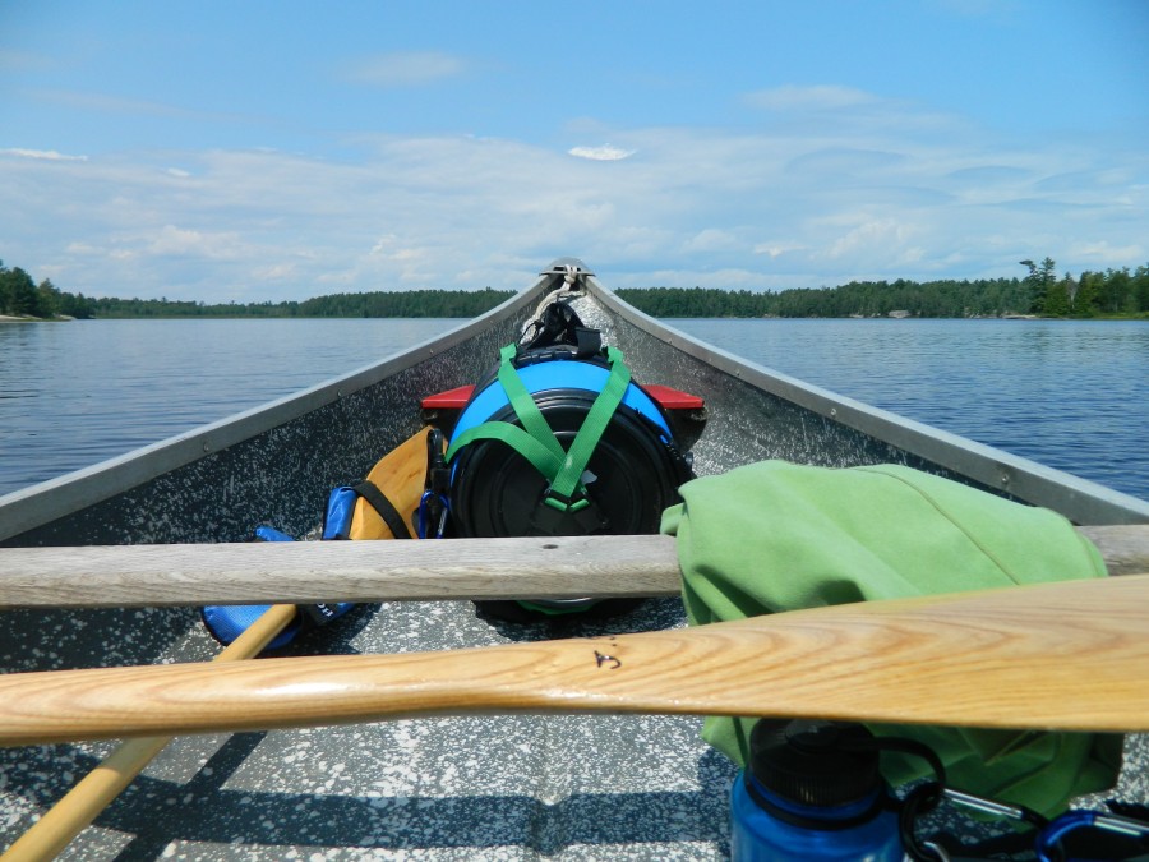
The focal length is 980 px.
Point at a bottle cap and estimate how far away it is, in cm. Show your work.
Position in the image: (815, 761)
Endpoints: (751, 751), (880, 771)
Apparent span = √((880 - 751)² + (771 - 751)²) = 131 px
Actual span ≈ 6.6 cm
Distance from the camera = focal length · actual span / apparent span = 980 · 6.6 / 131 = 49.4 cm
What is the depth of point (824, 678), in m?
0.417
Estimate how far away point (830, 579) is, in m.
0.498
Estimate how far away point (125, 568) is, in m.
0.631
